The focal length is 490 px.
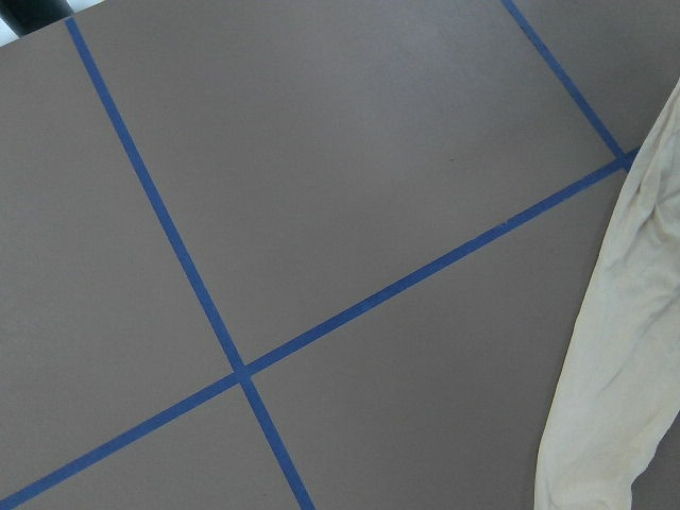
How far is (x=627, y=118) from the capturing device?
475 millimetres

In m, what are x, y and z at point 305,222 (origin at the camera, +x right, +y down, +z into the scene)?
(-0.032, -0.032, 0.445)

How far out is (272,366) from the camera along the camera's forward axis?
415mm

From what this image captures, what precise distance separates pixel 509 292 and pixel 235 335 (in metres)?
0.240

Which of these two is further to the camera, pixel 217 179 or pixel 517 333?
pixel 217 179

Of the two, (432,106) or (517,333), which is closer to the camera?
(517,333)

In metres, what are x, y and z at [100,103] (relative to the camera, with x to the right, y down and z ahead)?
(-0.229, -0.147, 0.470)

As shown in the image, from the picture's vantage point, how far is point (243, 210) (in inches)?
17.58

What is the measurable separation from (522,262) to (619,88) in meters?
0.209

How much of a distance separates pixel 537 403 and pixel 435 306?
0.115 m

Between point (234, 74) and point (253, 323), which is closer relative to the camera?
point (253, 323)

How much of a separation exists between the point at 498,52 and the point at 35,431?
539 mm

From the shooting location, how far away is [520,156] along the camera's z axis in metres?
0.464

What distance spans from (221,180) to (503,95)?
28.1 centimetres

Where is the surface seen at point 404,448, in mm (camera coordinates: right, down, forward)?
(52, 155, 401)

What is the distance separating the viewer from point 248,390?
0.410 metres

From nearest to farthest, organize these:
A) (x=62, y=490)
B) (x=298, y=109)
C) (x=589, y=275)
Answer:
1. (x=62, y=490)
2. (x=589, y=275)
3. (x=298, y=109)

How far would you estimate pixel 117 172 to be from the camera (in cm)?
45.3

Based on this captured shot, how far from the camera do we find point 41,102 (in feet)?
1.541

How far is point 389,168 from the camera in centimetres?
45.9

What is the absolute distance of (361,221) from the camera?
44.6cm

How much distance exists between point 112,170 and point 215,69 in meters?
0.138

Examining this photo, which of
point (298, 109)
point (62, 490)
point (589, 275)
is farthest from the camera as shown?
point (298, 109)
